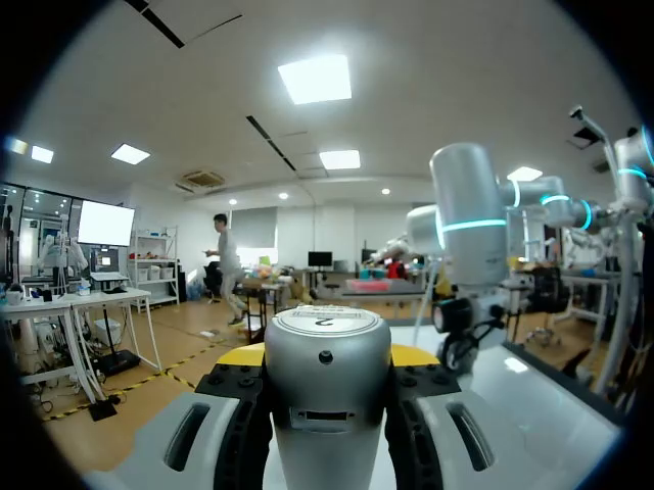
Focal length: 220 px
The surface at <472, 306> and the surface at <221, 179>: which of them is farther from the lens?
the surface at <221, 179>

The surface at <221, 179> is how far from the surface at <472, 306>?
4.5 m

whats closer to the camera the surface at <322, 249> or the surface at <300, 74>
the surface at <300, 74>

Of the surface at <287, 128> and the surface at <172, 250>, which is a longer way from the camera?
the surface at <172, 250>

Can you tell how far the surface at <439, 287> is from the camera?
3.7 m

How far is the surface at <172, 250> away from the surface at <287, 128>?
3.8 m

